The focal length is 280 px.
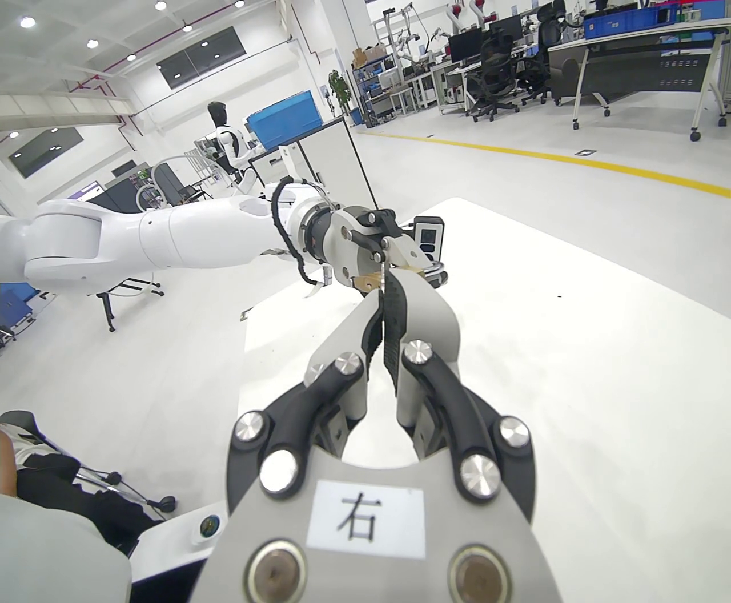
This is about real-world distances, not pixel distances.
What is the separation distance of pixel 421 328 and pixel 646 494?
0.25 meters

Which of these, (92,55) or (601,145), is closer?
(601,145)

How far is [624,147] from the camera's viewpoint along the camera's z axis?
193.2 centimetres

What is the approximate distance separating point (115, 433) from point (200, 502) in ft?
3.77

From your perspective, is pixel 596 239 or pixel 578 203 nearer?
pixel 596 239

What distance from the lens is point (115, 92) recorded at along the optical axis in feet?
16.88

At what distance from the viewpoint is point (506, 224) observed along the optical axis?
0.52 metres

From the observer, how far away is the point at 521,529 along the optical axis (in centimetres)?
4.9

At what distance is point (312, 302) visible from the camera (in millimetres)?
593

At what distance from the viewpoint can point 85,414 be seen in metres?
2.06

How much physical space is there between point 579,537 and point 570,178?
238.1cm

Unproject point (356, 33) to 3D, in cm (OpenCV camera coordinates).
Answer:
(-23.7, -505.2, 511.4)

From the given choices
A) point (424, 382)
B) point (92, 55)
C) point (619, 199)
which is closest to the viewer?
point (424, 382)

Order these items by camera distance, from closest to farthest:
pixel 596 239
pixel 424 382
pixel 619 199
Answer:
1. pixel 424 382
2. pixel 596 239
3. pixel 619 199

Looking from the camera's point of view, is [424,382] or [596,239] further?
[596,239]

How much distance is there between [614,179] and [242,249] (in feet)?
7.57

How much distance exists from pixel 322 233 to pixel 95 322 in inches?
194.40

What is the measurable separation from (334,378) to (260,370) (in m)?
0.47

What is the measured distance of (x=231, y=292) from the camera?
2721 mm

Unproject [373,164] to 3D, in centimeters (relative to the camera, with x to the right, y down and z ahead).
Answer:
(9.8, -194.2, 419.4)

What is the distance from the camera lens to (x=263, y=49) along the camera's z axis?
18.171 feet

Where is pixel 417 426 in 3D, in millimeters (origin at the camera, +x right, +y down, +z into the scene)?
(16, 45, 90)

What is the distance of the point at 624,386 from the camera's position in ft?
0.81
